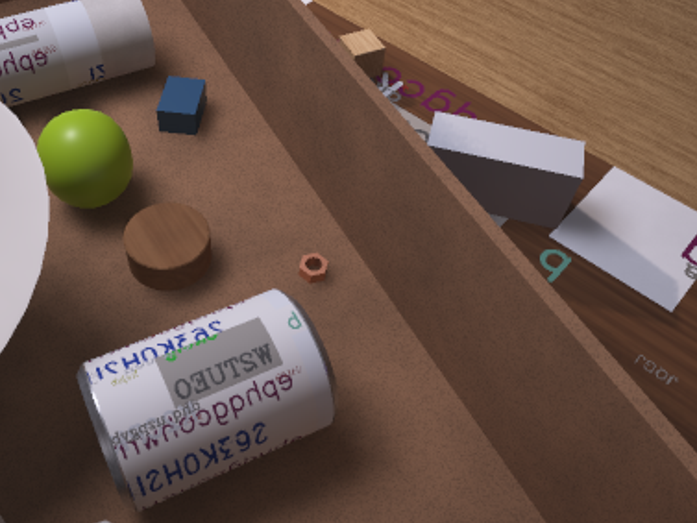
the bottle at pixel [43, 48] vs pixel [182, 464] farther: bottle at pixel [43, 48]
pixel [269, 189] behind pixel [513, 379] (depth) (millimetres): 135
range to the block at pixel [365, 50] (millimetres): 551
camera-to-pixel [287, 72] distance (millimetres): 461
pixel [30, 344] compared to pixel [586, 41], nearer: pixel [30, 344]
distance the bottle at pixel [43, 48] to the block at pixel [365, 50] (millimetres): 235
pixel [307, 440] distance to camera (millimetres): 384
